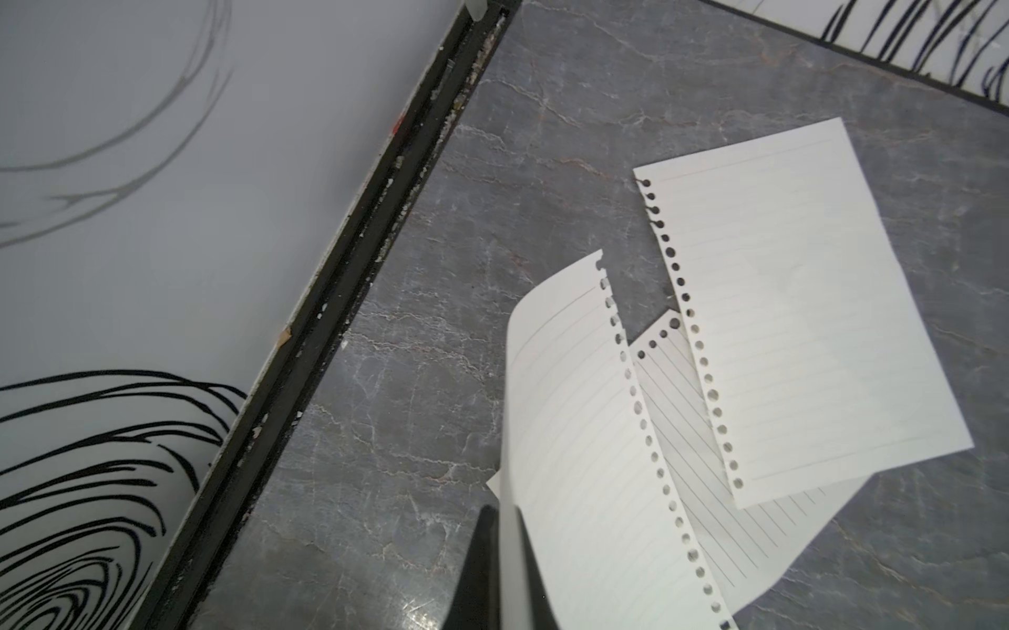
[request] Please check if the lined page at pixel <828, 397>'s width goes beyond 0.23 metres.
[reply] No.
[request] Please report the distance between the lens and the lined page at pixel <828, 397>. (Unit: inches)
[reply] 8.3 inches.
